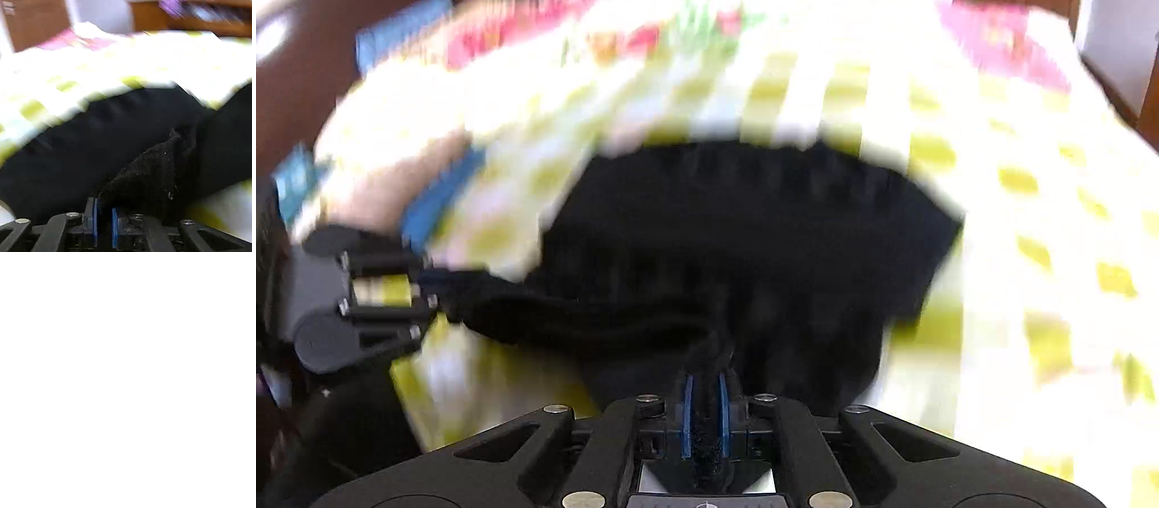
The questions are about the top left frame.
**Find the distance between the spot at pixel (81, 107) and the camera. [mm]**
Roughly 501 mm.

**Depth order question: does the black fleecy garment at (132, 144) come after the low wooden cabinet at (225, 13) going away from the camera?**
No.

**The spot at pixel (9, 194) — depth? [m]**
Roughly 0.309 m.

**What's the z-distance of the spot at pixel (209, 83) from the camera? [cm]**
Roughly 50.7 cm.

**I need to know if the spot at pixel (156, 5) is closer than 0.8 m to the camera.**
No.

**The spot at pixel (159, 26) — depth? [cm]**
Roughly 149.4 cm.

